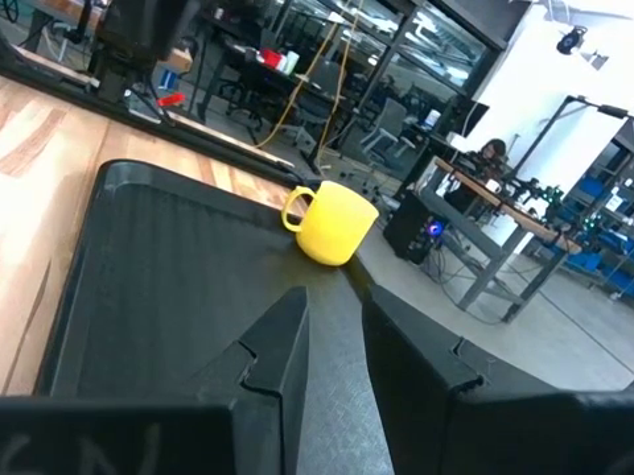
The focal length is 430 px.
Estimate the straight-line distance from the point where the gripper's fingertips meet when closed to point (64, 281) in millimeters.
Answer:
286

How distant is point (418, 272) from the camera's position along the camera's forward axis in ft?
10.990

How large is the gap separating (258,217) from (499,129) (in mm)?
4545

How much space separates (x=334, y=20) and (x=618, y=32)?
2.623 metres

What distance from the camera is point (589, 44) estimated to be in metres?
4.218

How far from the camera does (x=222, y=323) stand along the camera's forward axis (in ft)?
1.198

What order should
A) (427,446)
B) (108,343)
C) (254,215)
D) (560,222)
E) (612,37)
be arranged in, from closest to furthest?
(427,446)
(108,343)
(254,215)
(560,222)
(612,37)

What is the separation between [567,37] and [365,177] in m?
2.420

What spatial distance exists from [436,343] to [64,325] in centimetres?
25.9

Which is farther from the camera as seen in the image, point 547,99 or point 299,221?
point 547,99

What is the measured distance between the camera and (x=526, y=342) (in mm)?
3156

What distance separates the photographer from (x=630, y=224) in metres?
4.745

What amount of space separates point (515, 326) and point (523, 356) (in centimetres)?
49.1

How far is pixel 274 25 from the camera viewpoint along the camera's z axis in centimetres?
394.7

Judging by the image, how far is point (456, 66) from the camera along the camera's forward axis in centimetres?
475.7

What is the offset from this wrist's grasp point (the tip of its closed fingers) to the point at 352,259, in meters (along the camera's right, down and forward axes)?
(0.042, 0.013, 0.505)

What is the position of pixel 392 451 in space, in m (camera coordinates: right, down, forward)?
(0.015, 0.043, 0.086)

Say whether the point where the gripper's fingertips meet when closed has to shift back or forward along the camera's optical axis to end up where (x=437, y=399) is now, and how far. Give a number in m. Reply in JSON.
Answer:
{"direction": "back", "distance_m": 0.044}

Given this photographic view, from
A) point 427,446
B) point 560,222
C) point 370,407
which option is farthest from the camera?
point 560,222

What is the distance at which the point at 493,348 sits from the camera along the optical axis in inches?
109.38

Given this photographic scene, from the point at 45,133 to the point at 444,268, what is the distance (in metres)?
3.376

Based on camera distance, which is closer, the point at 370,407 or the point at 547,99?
the point at 370,407

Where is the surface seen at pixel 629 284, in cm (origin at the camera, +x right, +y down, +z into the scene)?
(346.1, 51.8, 484.9)

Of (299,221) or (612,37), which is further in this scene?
(612,37)

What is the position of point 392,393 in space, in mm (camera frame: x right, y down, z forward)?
(15, 31, 86)

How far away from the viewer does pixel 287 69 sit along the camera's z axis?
12.115 feet

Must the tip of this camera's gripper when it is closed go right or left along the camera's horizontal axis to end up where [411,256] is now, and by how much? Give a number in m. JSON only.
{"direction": "right", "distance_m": 0.749}
